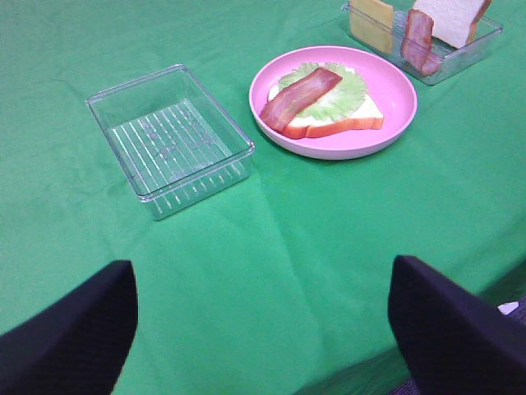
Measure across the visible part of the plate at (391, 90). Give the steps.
True size ≈ 20.8 cm
Opposite edges: (249, 102), (417, 102)
Size in the image = 417 − 249 = 168 px
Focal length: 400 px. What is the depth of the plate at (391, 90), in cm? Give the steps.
Distance from the camera = focal length × true size ÷ size in the image = 400 × 20.8 ÷ 168 = 49.5 cm
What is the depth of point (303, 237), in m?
0.418
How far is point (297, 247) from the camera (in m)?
0.411
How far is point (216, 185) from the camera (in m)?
0.448
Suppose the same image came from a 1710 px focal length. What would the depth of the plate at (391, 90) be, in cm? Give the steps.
Distance from the camera = focal length × true size ÷ size in the image = 1710 × 20.8 ÷ 168 = 211.7 cm
